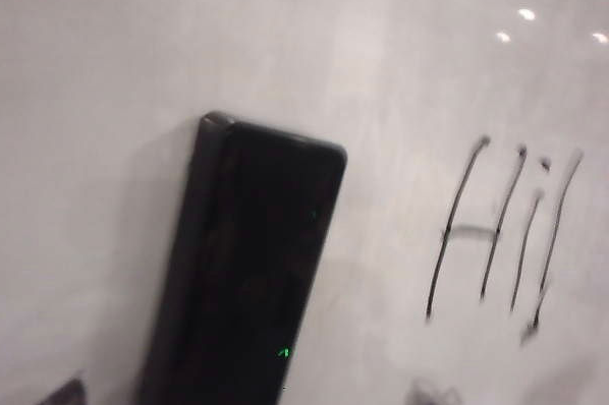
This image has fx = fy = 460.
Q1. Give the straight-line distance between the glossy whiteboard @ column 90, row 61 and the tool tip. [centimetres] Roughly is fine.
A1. 10 centimeters

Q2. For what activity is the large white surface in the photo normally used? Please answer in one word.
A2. Writing

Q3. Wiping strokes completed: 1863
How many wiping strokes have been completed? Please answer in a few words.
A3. 1863 strokes

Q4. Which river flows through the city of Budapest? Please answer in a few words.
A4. The Danube

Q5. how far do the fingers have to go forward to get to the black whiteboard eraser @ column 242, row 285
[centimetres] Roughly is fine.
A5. 6 centimeters

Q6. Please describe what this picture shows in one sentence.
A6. A black, block-shaped object rests against a glossy white surface, beside the handwritten word "Hi" and what appears to be an exclamation mark.

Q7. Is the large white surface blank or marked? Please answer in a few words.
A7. Marked in black

